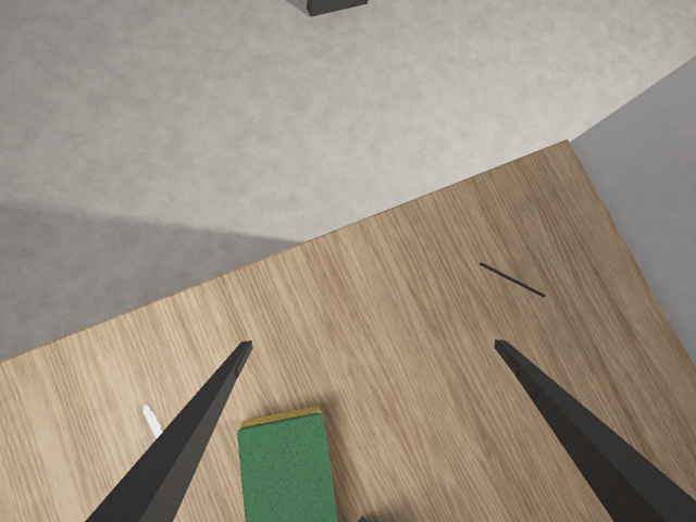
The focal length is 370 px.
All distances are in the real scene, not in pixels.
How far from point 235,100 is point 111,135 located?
1.318 feet

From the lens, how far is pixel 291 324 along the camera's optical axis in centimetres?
33.4

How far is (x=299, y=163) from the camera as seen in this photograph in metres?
1.255

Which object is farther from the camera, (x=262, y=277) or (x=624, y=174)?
(x=624, y=174)

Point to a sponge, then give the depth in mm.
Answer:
(286,468), 277 mm

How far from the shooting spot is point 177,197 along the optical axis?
1.158m

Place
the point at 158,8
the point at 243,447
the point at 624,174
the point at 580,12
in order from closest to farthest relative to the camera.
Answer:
the point at 243,447 < the point at 624,174 < the point at 158,8 < the point at 580,12

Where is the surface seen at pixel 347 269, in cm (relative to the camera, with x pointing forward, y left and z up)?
(35.5, 0.1, -0.8)

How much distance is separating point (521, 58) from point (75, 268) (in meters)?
1.787

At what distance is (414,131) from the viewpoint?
1365mm

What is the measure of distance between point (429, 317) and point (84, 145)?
4.110 feet

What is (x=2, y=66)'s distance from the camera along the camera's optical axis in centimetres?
114.5

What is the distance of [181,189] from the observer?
1.165m

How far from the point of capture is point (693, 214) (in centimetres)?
42.2

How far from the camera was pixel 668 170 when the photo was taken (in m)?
0.427

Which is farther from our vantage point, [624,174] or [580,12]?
[580,12]

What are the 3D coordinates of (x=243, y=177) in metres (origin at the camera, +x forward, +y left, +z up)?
(1.209, 0.342, 0.271)

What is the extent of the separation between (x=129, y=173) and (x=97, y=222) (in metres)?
0.177
